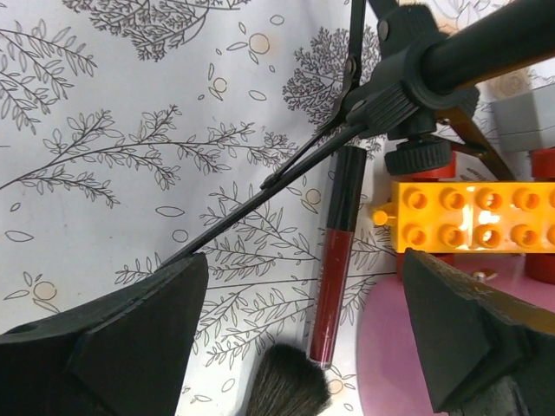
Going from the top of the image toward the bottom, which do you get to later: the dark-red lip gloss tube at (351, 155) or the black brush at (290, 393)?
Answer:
the black brush
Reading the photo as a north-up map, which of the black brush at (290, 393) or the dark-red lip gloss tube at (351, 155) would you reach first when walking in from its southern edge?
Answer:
the black brush
